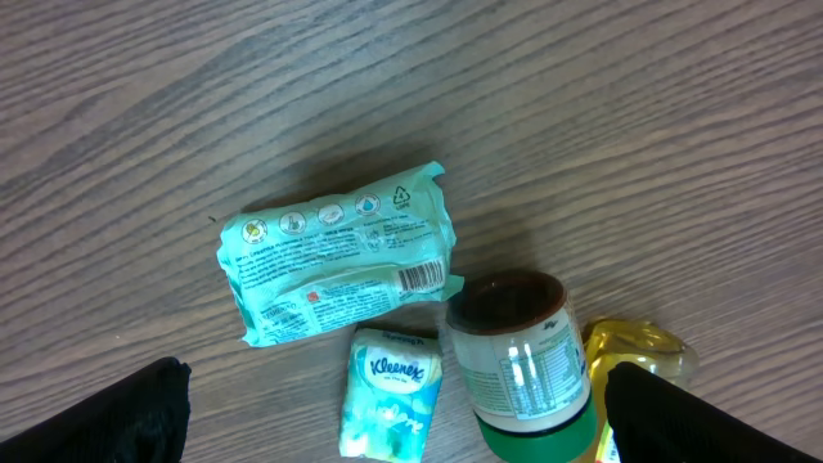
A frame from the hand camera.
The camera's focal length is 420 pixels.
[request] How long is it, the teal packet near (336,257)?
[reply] I'd put the teal packet near (336,257) at 12.0 cm.
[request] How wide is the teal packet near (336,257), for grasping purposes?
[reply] About 7.0 cm, judging by the image.
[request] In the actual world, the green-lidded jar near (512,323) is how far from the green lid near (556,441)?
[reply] Around 6.7 cm.
